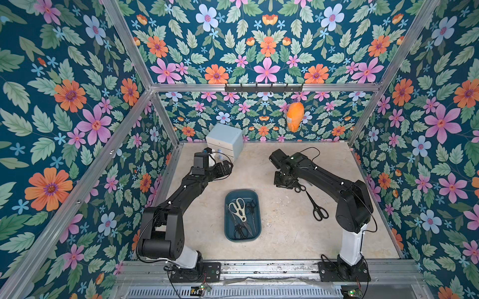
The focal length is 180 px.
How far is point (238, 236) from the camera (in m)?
0.845
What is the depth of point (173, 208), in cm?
48.0
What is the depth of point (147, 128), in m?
0.969
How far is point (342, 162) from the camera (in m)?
1.129
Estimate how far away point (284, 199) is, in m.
0.966
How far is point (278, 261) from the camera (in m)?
0.788
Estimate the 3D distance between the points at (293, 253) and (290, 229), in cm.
10.4
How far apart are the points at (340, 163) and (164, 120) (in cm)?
110.2
